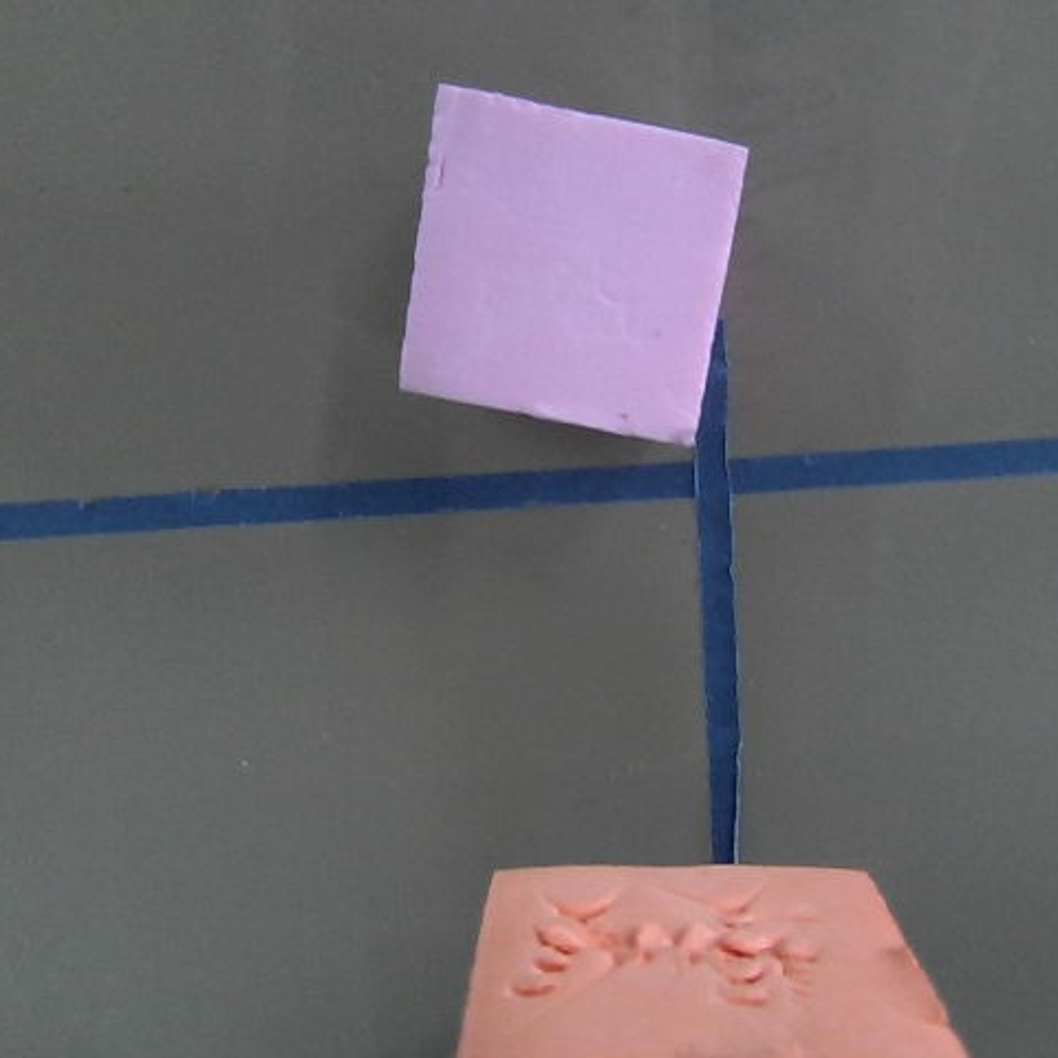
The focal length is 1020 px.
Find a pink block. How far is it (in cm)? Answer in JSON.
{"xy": [574, 236], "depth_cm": 20.2}
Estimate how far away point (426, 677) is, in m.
0.28
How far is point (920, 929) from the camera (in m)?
0.30
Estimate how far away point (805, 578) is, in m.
0.28
